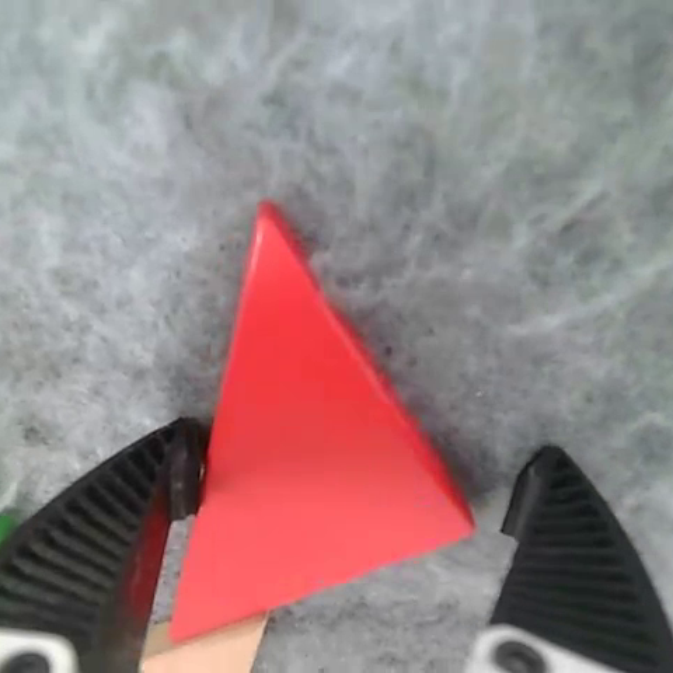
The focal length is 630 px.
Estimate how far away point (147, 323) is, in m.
0.104
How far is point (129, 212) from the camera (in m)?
0.094
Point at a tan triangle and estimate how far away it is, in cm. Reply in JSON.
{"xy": [226, 651], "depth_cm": 13.3}
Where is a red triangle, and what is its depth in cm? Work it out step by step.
Position in the image: (328, 490)
Endpoints: (215, 420), (445, 469)
Span in the image = sqrt((445 - 215)^2 + (469 - 420)^2) = 235 px
Real span: about 4.1 cm
Depth = focal length * real span / span in the image = 630 * 4.1 / 235 = 11.0 cm
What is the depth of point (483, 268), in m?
0.096
